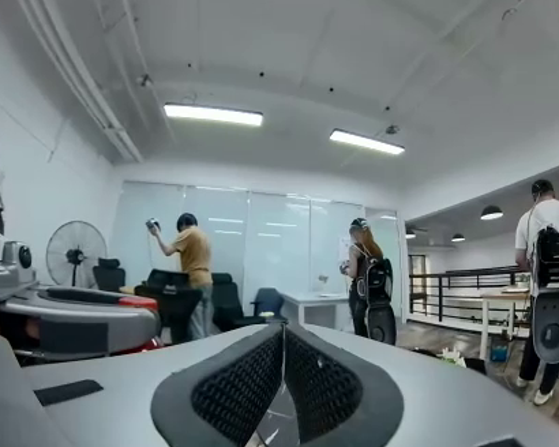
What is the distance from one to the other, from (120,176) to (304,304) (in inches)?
137.20

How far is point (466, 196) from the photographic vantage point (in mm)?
2541

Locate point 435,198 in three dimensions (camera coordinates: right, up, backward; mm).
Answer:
(2823, 460, -3165)

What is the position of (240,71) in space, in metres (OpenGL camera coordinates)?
(-0.565, 2.164, -2.517)

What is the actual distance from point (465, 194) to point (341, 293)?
2.56 metres

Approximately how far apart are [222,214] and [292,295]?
64.00 inches

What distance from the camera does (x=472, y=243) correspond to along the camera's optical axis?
4.58m

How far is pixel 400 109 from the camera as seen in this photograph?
2862 mm

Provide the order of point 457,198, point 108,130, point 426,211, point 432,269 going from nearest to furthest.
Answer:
point 108,130 → point 457,198 → point 426,211 → point 432,269

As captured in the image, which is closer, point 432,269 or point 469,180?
point 469,180

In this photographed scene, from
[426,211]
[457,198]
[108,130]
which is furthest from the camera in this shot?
[426,211]

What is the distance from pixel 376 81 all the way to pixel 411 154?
1.91 meters

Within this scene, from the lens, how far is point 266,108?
9.949 feet

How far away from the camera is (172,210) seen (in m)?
3.04

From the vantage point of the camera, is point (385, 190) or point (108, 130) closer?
point (108, 130)

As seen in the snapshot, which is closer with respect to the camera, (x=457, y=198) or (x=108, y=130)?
(x=108, y=130)

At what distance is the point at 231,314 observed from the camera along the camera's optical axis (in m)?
2.41

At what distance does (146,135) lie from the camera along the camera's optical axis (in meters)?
3.15

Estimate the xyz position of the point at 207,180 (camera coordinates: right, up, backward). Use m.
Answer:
(-1.185, 0.710, -3.268)

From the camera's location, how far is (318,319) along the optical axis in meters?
3.12

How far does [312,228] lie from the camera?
11.404ft

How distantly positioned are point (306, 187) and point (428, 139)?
2.56 m

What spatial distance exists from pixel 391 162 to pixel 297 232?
2.71 meters
